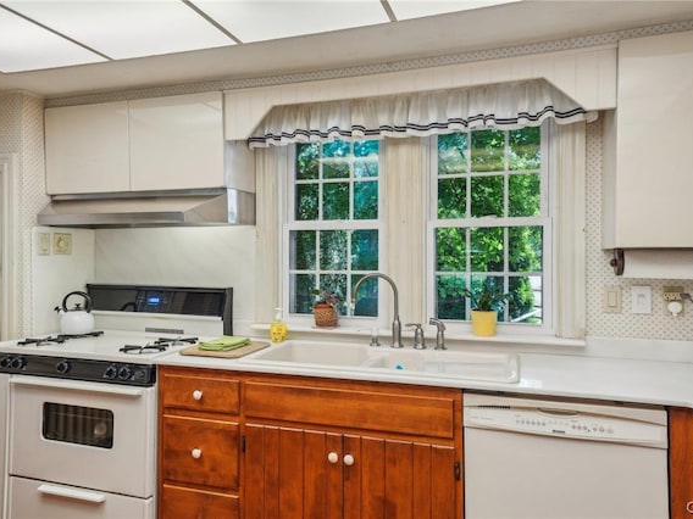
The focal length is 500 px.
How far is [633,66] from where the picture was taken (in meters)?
2.06

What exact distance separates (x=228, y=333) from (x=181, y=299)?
0.37m

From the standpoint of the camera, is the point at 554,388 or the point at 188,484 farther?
the point at 188,484

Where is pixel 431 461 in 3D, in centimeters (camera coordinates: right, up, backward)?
(33, -77, -192)

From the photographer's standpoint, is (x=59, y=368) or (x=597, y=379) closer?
(x=597, y=379)

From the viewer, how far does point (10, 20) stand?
6.61 feet

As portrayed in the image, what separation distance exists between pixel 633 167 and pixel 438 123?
0.89 m

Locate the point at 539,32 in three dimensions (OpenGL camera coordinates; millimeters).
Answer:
(836, 984, -2165)

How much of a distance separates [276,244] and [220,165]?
0.54 meters

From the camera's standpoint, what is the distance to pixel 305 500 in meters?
2.06

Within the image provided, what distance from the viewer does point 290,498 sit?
2.08m

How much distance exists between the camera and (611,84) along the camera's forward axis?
6.97 ft

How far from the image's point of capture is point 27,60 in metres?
2.41

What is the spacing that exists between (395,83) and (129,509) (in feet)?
7.69

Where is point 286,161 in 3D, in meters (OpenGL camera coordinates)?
(-0.35, 0.57, -2.89)

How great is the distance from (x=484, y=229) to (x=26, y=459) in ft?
8.40

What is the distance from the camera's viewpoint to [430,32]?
2151 mm

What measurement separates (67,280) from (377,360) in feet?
6.52

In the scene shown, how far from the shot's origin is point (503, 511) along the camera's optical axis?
1.84m

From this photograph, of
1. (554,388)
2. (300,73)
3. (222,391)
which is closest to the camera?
(554,388)

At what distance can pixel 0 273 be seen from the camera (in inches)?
110

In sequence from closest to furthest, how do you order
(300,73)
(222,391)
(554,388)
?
1. (554,388)
2. (222,391)
3. (300,73)

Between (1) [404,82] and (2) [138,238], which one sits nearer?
(1) [404,82]
